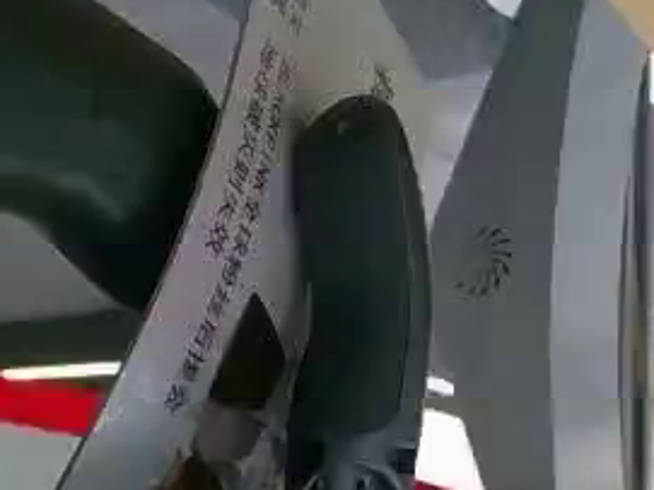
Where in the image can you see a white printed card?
(228, 288)

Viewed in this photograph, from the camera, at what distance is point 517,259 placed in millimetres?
1271

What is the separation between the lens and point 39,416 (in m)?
0.777

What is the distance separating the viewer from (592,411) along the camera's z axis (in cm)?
126.7

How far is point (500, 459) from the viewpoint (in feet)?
3.974

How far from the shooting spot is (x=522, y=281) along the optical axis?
1260 mm

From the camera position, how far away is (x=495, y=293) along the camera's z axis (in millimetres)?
1277

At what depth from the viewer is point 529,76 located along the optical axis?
1.331 meters

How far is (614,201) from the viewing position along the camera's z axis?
1369 mm
